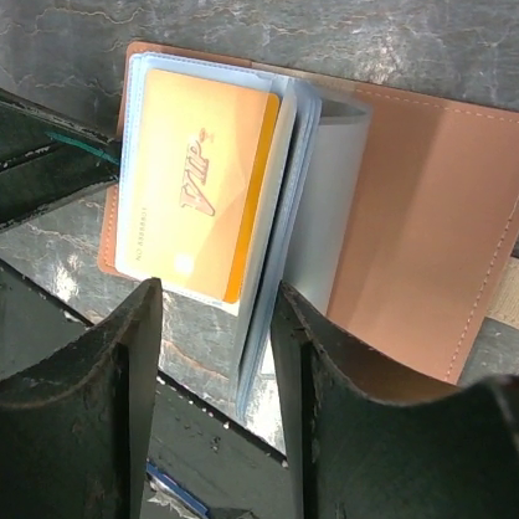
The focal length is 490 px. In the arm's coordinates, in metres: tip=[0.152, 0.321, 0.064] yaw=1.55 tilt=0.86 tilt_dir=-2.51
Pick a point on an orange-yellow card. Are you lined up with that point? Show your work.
Orange-yellow card: at (200, 183)
Where the gripper would land, going straight down: (291, 251)
Gap right in the picture: about -0.033 m
Gap up in the picture: about 0.026 m
Picture right, in the arm's axes = (cos(yaw), sin(yaw)) = (cos(1.55), sin(1.55)) = (0.021, 1.000)
Picture up, in the arm's axes = (-sin(yaw), cos(yaw)) = (-1.000, 0.021)
Move = gap right * picture right + gap up * picture up = -0.033 * (0.021, 1.000) + 0.026 * (-1.000, 0.021) = (-0.027, -0.032) m
Goal = tip + move = (0.152, 0.321) + (-0.027, -0.032) = (0.125, 0.289) m
Length of the move = sqrt((-0.027)^2 + (-0.032)^2) = 0.042 m
Lined up (within 0.02 m)? 0.042 >= 0.02, so no
